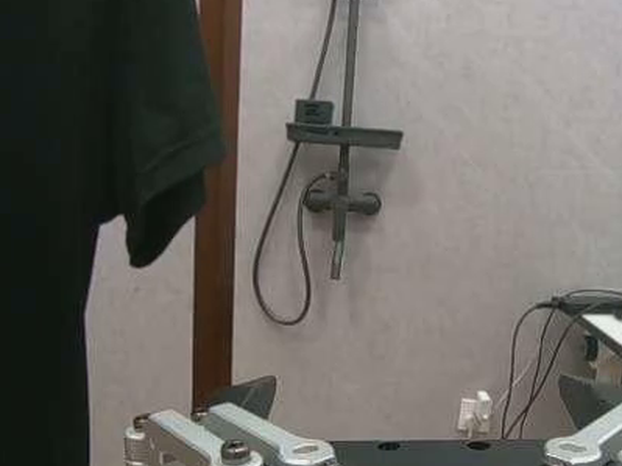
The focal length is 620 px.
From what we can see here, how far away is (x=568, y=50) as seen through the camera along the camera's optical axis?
4.972 ft

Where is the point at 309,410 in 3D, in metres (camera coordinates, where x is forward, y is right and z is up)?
(1.689, -0.002, -0.488)

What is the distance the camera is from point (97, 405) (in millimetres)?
1745

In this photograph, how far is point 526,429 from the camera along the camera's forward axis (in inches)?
63.86

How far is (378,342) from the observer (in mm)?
1648

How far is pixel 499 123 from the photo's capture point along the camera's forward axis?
1555 mm

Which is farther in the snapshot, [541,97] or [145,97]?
[541,97]

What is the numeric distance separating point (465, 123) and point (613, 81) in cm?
39.9

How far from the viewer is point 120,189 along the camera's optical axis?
397 mm

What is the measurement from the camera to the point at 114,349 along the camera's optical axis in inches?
68.13

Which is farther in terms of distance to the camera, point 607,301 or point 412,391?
point 412,391

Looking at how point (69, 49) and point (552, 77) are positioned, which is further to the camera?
point (552, 77)

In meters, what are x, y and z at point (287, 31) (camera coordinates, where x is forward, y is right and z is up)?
(1.592, -0.056, 0.512)

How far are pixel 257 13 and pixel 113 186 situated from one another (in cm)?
130.4

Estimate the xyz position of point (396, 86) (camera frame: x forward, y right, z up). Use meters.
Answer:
(1.576, 0.223, 0.378)

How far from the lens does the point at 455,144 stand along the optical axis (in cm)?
157.3

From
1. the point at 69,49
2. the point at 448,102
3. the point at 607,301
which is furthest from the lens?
the point at 448,102

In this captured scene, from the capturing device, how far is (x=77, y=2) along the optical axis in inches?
15.08

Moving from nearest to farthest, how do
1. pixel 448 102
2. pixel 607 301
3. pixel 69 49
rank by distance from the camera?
pixel 69 49 < pixel 607 301 < pixel 448 102

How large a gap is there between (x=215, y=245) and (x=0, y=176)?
0.419 metres

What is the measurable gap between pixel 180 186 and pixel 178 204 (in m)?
0.012

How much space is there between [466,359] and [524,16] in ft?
2.993

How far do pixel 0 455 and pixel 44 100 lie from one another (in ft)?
0.696
